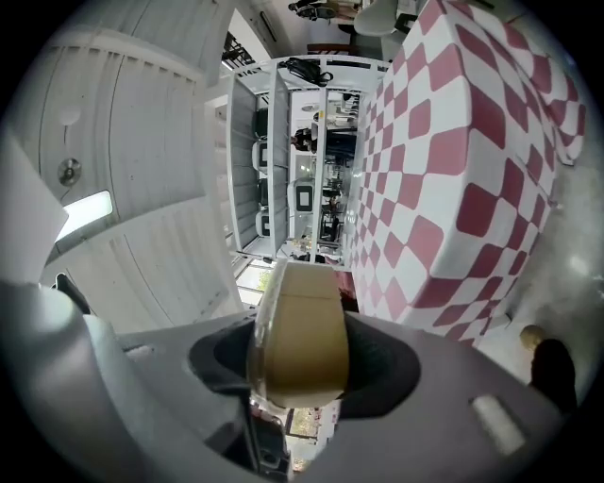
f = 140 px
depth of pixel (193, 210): 2.103 metres
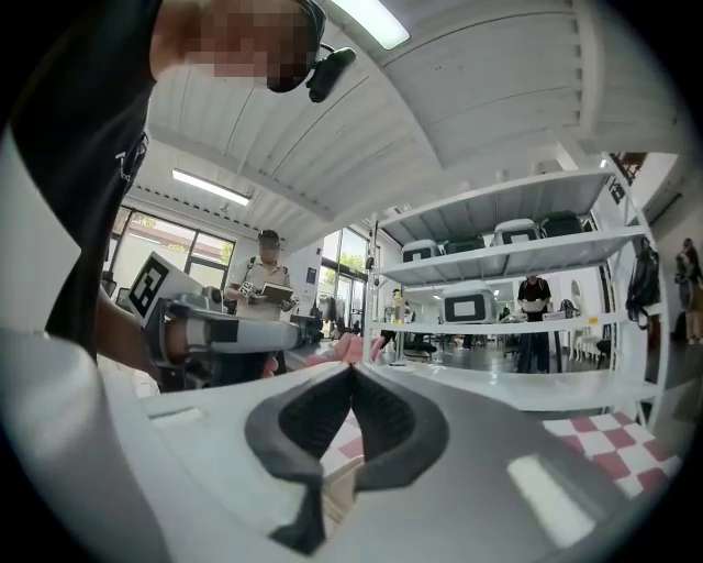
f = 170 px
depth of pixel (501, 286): 5.965 metres
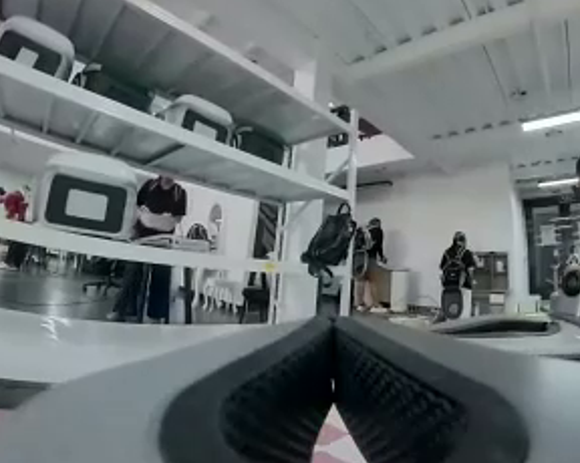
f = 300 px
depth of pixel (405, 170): 6.066 metres
